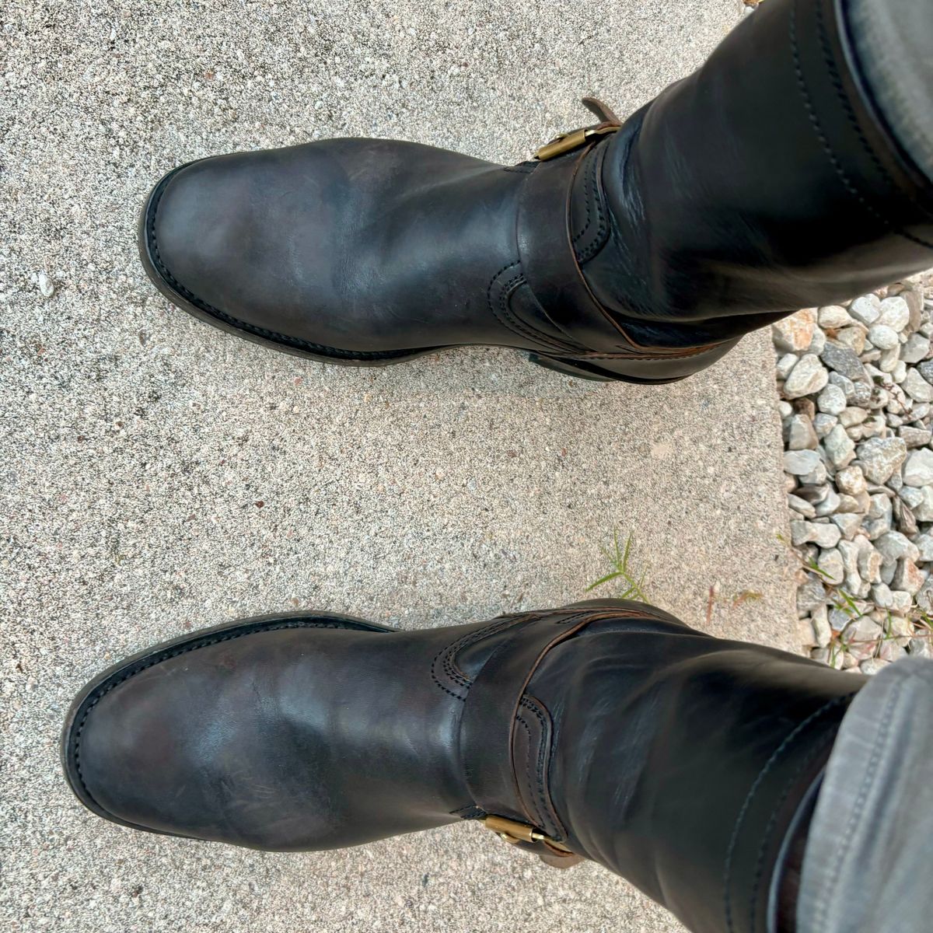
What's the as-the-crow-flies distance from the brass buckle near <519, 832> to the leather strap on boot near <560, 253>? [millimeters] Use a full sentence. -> The distance of the brass buckle near <519, 832> from the leather strap on boot near <560, 253> is about 248 millimeters.
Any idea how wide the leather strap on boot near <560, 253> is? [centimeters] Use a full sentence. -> To grasp the leather strap on boot near <560, 253>, the gripper must open about 2.4 centimeters.
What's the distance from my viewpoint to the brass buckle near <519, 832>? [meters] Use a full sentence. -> Seen from the camera, the brass buckle near <519, 832> lies at a depth of 0.468 meters.
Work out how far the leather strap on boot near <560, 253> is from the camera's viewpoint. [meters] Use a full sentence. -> From the viewpoint of this photo, the leather strap on boot near <560, 253> is 0.480 meters away.
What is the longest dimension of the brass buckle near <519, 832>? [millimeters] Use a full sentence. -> The object referred to as the brass buckle near <519, 832> is roughly 39 millimeters long.
